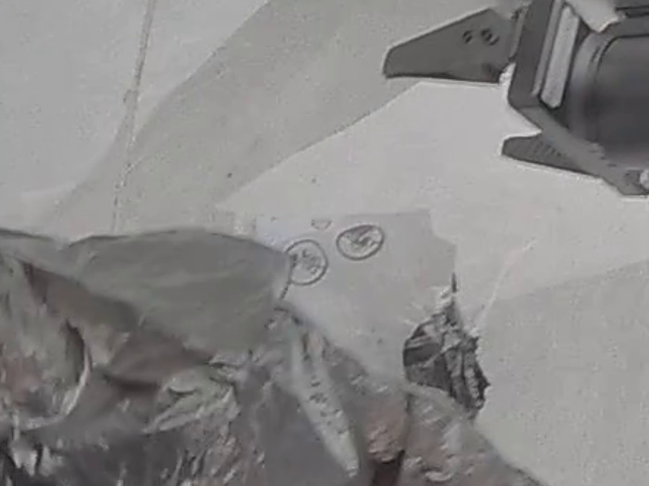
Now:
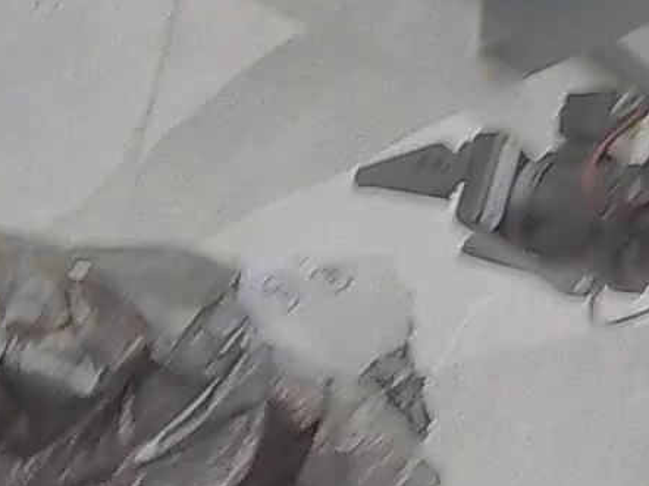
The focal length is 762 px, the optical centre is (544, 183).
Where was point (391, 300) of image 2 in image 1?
[428, 258]
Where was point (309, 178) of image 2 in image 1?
[322, 131]
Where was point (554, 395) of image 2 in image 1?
[602, 346]
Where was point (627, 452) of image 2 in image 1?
out of view
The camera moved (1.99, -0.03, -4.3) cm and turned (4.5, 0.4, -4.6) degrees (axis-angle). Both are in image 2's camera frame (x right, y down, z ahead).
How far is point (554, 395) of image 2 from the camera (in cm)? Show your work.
Same point in image 1: (602, 346)
Lens distortion: small
With the camera's turn undone = (602, 346) rotated by (-4.5, -0.4, 4.6) degrees = (582, 414)
Parallax in x = 582 - 554 = 28 px
Pixels from centre = 582 - 544 = 38 px
Depth = (focal length * move right - pixels from centre * move ahead) / parallax = (762 * 1.99 - 38 * (-4.3)) / 28 = (1516.38 - (-163.4)) / 28 = 1679.78 / 28 = 60.0 cm
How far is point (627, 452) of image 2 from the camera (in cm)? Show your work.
Same point in image 1: out of view, so can't triangulate
Depth ~ 66.1 cm
